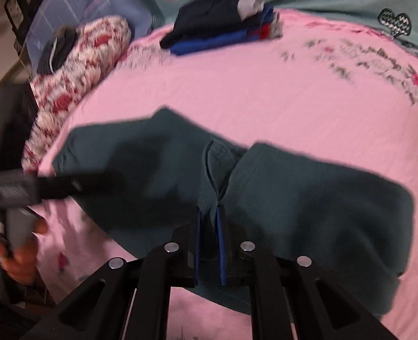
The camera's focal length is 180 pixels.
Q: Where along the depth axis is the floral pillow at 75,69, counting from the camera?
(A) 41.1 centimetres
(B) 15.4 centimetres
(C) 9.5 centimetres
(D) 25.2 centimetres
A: A
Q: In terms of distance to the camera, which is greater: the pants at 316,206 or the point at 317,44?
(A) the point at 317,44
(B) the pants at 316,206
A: A
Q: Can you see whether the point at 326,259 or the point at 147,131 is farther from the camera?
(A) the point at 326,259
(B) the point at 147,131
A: B
